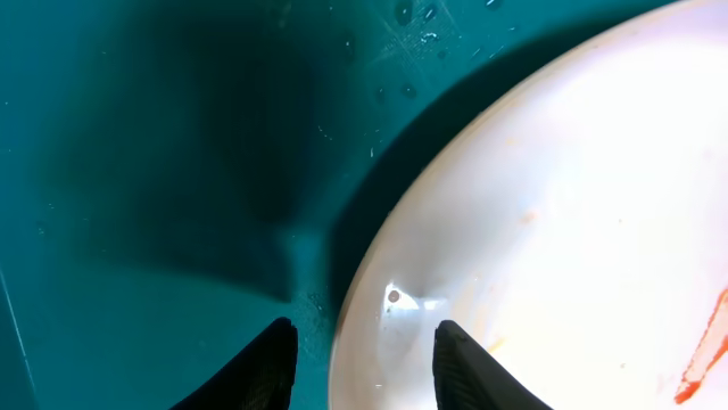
[INFO] the point at x=425, y=330 camera depth (meters): 0.109
[INFO] farther from lens, the point at x=231, y=97 or the point at x=677, y=262: point at x=677, y=262
[INFO] the point at x=610, y=338 depth value (meters): 0.126
[INFO] the point at x=523, y=271 distance to camera (meters): 0.110
[INFO] the point at x=549, y=286 range from camera (meters): 0.114
[INFO] the point at x=321, y=207 camera depth (meters): 0.096
[INFO] the point at x=523, y=271 to the point at x=321, y=207 dist (meters): 0.063
